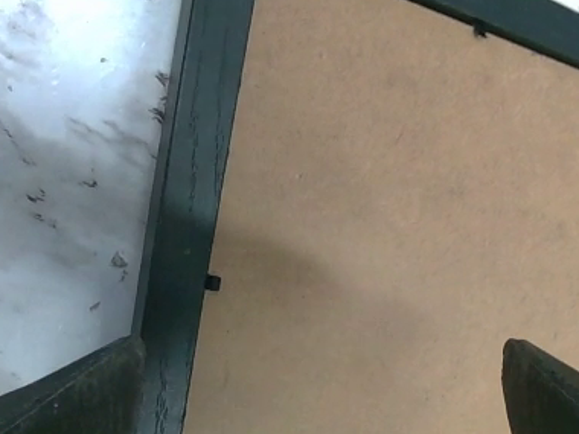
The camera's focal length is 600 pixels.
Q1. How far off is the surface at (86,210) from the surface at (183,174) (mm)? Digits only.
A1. 29

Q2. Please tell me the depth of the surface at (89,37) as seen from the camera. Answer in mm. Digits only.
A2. 165

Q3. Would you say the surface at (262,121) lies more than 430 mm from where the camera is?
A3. No.

